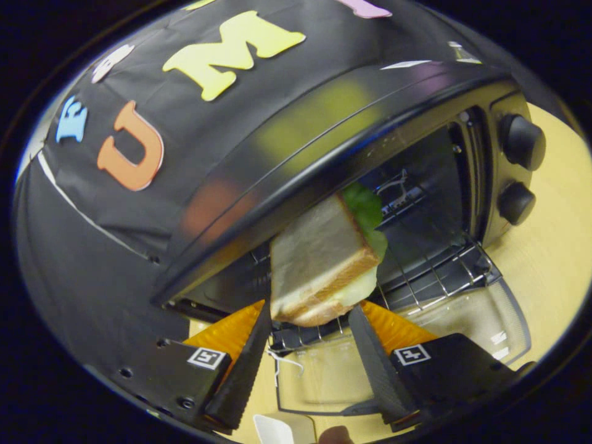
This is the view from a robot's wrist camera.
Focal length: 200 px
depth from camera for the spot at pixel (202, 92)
38.9 centimetres
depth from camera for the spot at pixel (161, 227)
61.2 centimetres
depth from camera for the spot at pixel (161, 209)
57.6 centimetres
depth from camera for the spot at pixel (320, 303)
11.9 centimetres
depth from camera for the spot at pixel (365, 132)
7.0 centimetres
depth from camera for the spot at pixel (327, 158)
7.7 centimetres
